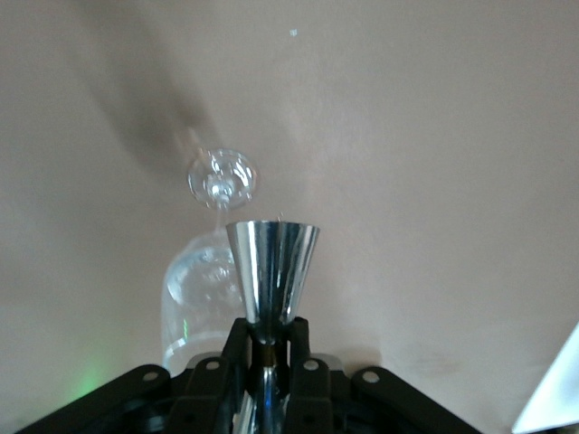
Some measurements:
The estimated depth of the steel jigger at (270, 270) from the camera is 0.133 metres.
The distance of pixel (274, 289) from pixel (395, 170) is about 0.278 metres.
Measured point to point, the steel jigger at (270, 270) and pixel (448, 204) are 0.345 metres apart.
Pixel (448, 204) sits 0.417 metres from the camera.
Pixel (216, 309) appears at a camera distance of 0.236 metres.
